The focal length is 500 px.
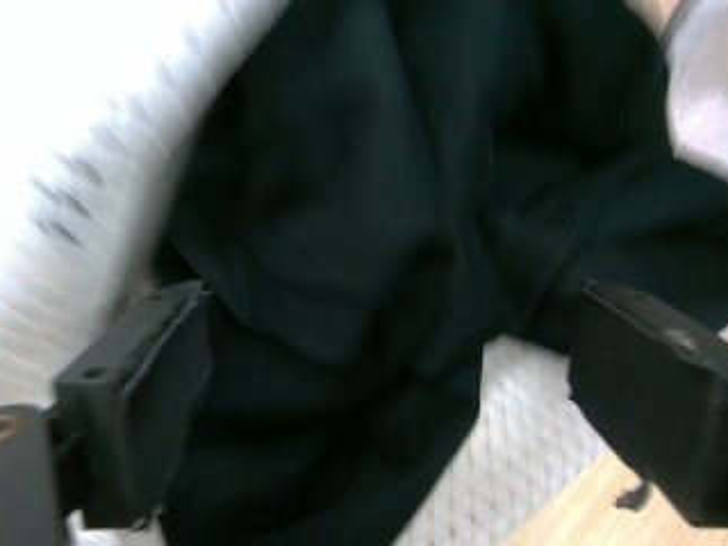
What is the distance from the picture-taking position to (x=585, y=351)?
0.093 metres

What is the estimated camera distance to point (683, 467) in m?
0.070

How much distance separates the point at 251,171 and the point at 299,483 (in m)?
0.090

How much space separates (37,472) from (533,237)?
15.8 centimetres

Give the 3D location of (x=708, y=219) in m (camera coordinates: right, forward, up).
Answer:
(0.128, 0.185, 0.020)

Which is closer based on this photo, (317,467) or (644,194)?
(317,467)

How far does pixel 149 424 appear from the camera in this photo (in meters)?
0.071

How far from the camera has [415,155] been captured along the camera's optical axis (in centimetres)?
14.8

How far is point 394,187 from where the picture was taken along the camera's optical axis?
144mm

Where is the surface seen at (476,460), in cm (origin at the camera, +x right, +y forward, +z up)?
(3.3, 14.7, -5.6)

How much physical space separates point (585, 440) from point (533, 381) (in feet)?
0.080

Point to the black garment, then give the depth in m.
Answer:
(383,205), 0.143 m

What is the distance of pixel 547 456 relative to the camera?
15.7 cm

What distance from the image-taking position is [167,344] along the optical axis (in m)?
0.078

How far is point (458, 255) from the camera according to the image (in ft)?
0.519

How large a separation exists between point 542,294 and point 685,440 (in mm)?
103

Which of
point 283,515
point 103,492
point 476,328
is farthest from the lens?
point 476,328

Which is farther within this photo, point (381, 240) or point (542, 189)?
point (542, 189)
